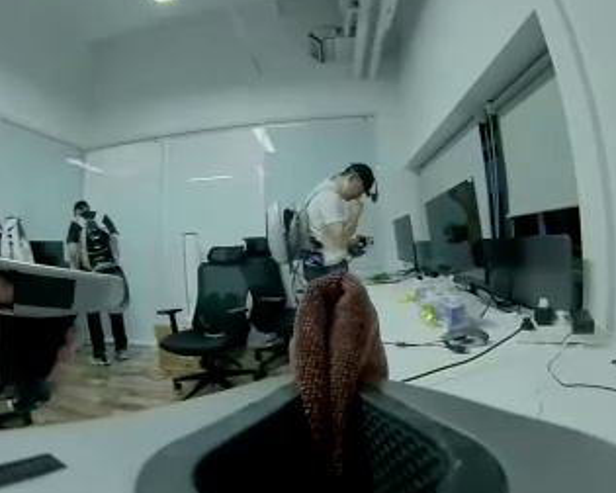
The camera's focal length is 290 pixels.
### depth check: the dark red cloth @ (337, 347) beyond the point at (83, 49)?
no

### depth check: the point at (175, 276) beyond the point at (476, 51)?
yes

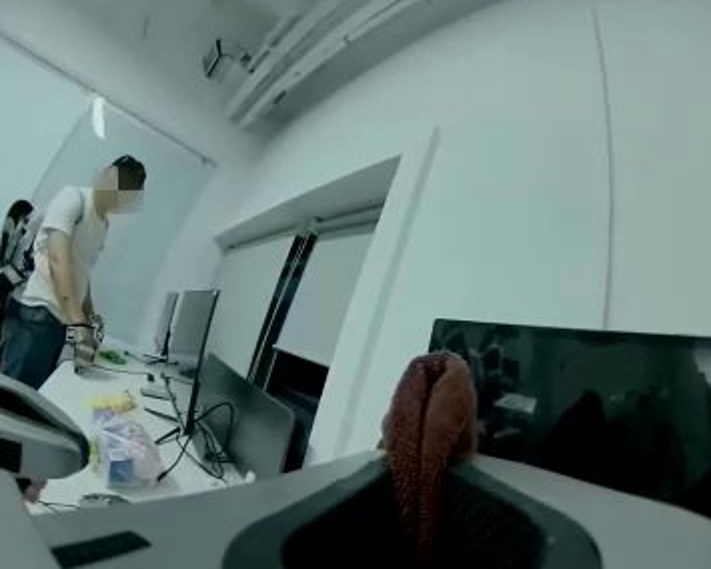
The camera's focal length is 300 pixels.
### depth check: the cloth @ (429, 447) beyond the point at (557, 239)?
no

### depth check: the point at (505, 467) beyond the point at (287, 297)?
no

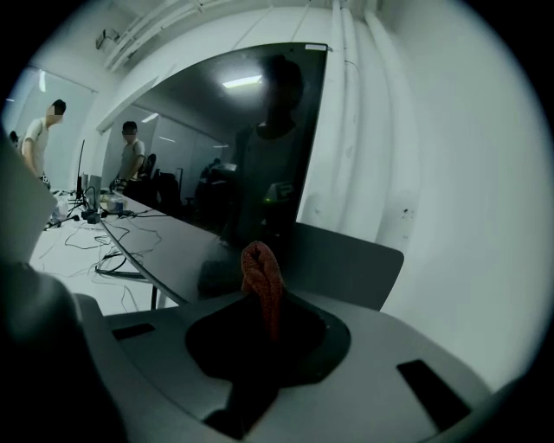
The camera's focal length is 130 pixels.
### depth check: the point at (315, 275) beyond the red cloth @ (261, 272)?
yes

